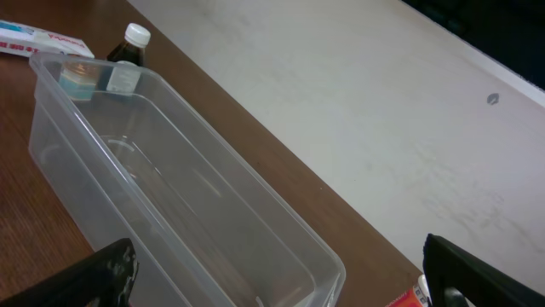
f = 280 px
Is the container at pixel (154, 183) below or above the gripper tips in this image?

Above

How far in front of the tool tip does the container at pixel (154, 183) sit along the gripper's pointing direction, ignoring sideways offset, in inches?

Roughly 9 inches

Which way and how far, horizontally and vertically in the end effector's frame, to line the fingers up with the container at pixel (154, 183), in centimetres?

Left 14 centimetres and down 10 centimetres

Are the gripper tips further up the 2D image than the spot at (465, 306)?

Yes

